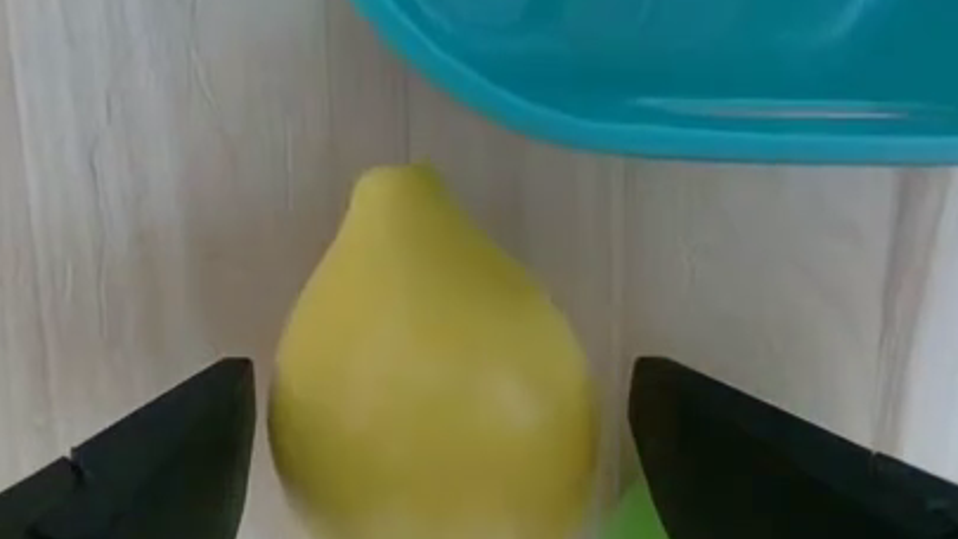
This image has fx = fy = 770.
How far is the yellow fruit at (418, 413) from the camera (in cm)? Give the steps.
Actual size: about 4.6 cm
Opposite edges: (302, 522), (546, 294)
Apparent size = sqrt((546 - 302)^2 + (522 - 294)^2) = 334 px
Distance from the camera = focal length * actual size / apparent size = 770 * 4.6 / 334 = 10.6 cm
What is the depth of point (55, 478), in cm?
6.9
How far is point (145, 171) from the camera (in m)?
0.115
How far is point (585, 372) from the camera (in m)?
0.107
